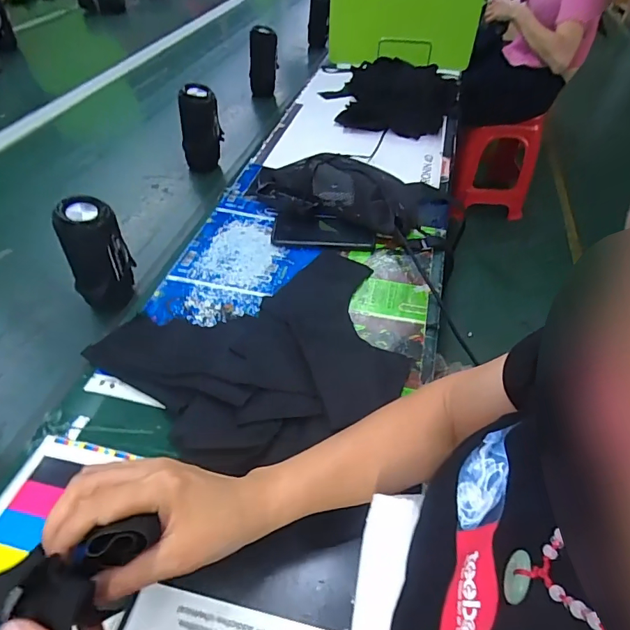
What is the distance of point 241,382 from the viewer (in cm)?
46.8

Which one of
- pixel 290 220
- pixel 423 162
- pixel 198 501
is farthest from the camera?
pixel 423 162

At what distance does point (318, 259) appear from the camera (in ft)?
2.155

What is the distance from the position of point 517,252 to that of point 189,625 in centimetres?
161.3

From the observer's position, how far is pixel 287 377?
0.478 m

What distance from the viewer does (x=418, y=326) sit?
22.38 inches

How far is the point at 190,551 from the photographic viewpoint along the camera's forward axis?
29.3cm

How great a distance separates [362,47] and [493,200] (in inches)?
35.11

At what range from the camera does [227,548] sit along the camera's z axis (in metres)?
0.314

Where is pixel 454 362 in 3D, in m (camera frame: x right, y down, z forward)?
(0.427, 0.144, 1.337)

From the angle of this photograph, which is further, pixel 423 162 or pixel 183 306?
pixel 423 162

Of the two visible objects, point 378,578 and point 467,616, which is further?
point 378,578

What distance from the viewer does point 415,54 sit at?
1163 mm

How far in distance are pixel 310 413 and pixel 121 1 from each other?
1.650m

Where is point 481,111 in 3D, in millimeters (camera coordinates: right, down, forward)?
(559, -682, 1441)

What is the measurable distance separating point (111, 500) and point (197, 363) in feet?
0.704

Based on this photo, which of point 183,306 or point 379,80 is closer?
point 183,306

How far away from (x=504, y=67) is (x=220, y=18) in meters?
0.972

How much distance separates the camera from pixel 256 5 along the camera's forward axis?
1.624m

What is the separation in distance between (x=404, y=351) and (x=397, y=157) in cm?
49.7

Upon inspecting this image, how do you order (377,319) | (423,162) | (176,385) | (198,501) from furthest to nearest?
(423,162)
(377,319)
(176,385)
(198,501)

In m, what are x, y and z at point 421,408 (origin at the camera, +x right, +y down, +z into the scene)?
(0.099, 0.087, 0.406)

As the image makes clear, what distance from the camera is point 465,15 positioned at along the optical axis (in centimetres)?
109.4
